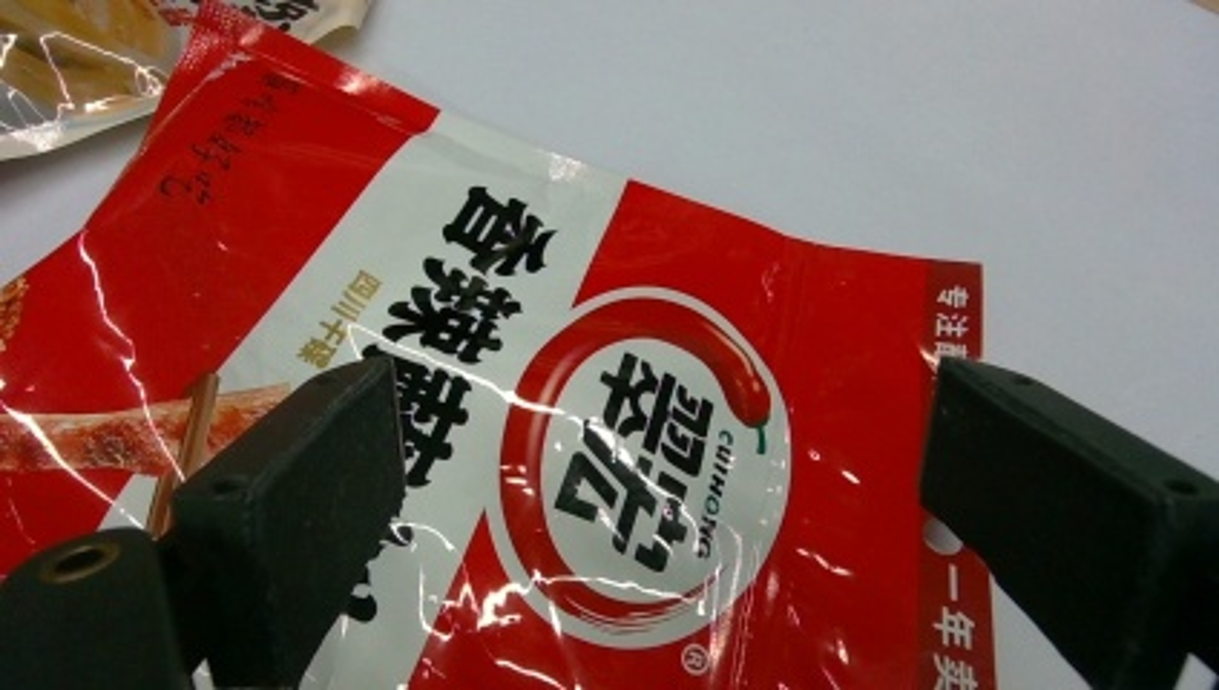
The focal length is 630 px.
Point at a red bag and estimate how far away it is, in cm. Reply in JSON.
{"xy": [665, 363], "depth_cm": 15.0}
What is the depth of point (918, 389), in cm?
15.4
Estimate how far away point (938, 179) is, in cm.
20.5
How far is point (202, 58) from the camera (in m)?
0.16
